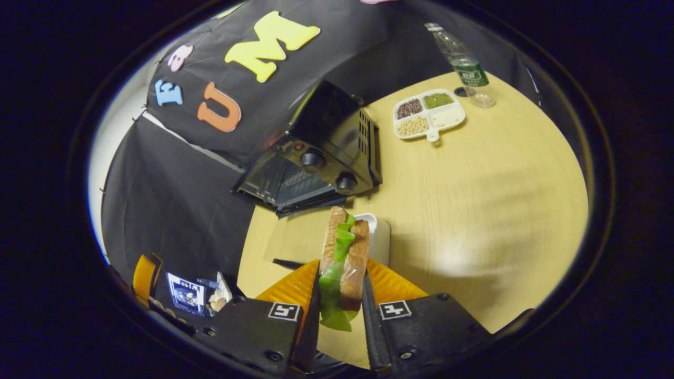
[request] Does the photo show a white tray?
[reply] Yes
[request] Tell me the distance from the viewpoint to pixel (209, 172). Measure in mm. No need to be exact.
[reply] 801 millimetres
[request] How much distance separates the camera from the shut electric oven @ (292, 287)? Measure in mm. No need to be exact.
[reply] I'd need a view that shows the shut electric oven, and this one doesn't.
